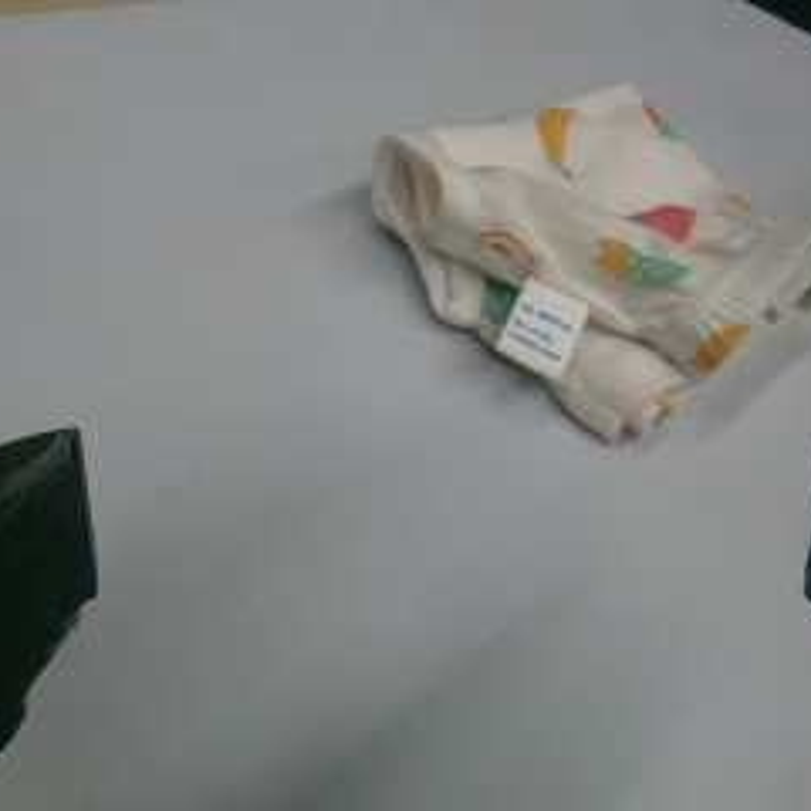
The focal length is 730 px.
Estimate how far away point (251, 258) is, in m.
0.234
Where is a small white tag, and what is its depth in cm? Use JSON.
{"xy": [545, 319], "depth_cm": 21.0}
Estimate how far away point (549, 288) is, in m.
0.214
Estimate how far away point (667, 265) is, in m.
0.217
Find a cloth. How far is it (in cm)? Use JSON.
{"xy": [562, 194], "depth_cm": 23.1}
